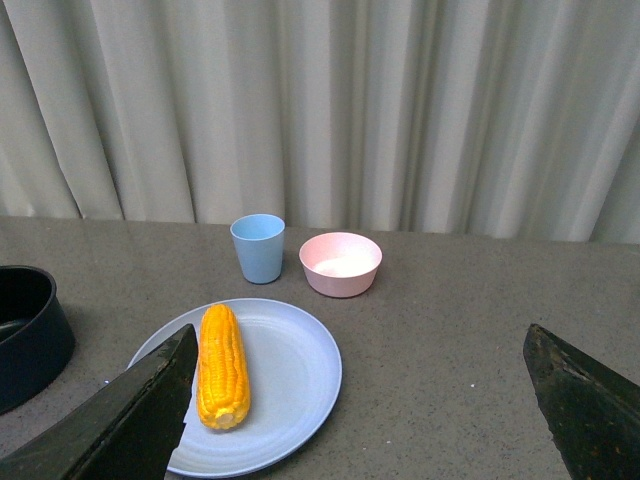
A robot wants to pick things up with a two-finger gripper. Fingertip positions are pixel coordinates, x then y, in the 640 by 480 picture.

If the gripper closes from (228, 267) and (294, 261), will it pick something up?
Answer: No

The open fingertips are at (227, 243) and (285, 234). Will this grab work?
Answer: Yes

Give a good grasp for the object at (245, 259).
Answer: [[228, 246], [289, 240]]

